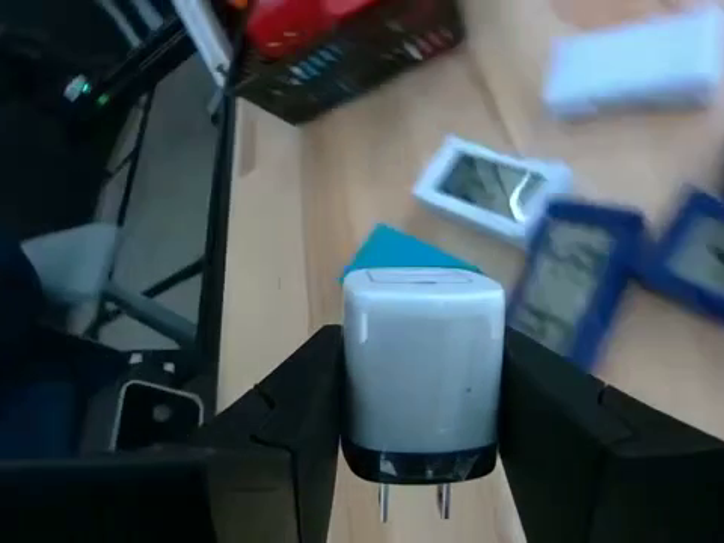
- Say which is nearer to the lens: the white charger near x=423, y=370 or the spot at pixel x=512, y=73.
1) the white charger near x=423, y=370 2) the spot at pixel x=512, y=73
- 1) the white charger near x=423, y=370
- Say which is nearer to the lens: the spot at pixel x=314, y=490 or the spot at pixel x=181, y=225.
1) the spot at pixel x=314, y=490 2) the spot at pixel x=181, y=225
- 1) the spot at pixel x=314, y=490
- Say which is nearer to the lens: the spot at pixel x=442, y=323 or the spot at pixel x=507, y=251.
1) the spot at pixel x=442, y=323 2) the spot at pixel x=507, y=251
- 1) the spot at pixel x=442, y=323
